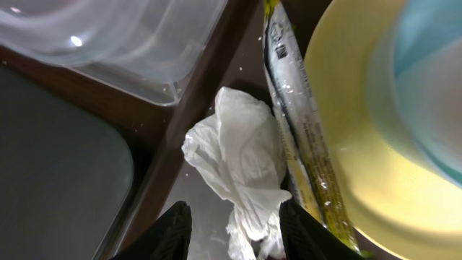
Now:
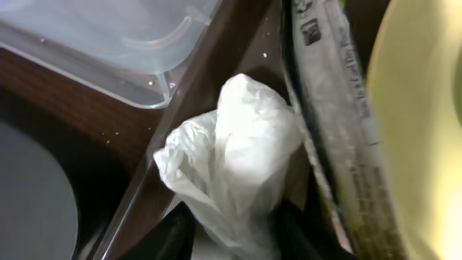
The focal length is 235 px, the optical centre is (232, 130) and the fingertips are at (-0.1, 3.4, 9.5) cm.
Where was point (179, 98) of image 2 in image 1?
[184, 101]
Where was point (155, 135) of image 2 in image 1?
[169, 126]
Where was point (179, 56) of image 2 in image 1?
[184, 72]
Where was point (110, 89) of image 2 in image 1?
[137, 93]
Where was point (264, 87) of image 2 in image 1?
[244, 94]
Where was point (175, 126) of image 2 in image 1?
[184, 121]
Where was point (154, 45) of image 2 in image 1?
[167, 66]
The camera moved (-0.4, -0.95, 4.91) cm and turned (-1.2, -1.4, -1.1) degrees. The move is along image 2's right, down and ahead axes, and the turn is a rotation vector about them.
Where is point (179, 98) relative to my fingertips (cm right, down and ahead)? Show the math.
Match in image 1: (184, 101)
Lens distortion: small
With the camera's turn undone = (184, 101) rotated by (1.2, 1.4, 1.1) degrees = (190, 95)
Parallax in x = 190 − 179 = 11 px
Pixels from centre = 190 − 232 = -42 px
Depth = (focal length × move right − pixels from centre × move ahead) ÷ parallax = (235 × (-0.4) − (-42) × 4.91) ÷ 11 = (-94 − (-206.22)) ÷ 11 = 112.22 ÷ 11 = 10.2 cm
Right of the camera = (x − centre x) × depth ÷ focal length = (179 − 232) × 10.2 ÷ 235 = -2.3 cm
Down from the camera = (y − centre y) × depth ÷ focal length = (98 − 130) × 10.2 ÷ 235 = -1.4 cm
Offset = (right, down, depth) − fingertips = (-2.3, -1.4, 10.2) − (-0.1, 3.4, 9.5) = (-2.2, -4.8, 0.7) cm
Is that point where the fingertips would close? no
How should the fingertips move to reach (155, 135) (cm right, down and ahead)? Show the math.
Match in image 1: (169, 126)
Lens distortion: small
With the camera's turn undone = (169, 126) rotated by (1.2, 1.4, 1.1) degrees = (175, 120)
Parallax in x = 175 − 155 = 20 px
Pixels from centre = 175 − 232 = -57 px
Depth = (focal length × move right − pixels from centre × move ahead) ÷ parallax = (235 × (-0.4) − (-57) × 4.91) ÷ 20 = (-94 − (-279.87)) ÷ 20 = 185.87 ÷ 20 = 9.3 cm
Right of the camera = (x − centre x) × depth ÷ focal length = (155 − 232) × 9.3 ÷ 235 = -3.0 cm
Down from the camera = (y − centre y) × depth ÷ focal length = (135 − 130) × 9.3 ÷ 235 = 0.2 cm
Offset = (right, down, depth) − fingertips = (-3.0, 0.2, 9.3) − (-0.1, 3.4, 9.5) = (-2.9, -3.2, -0.2) cm
Is that point where the fingertips would close? no
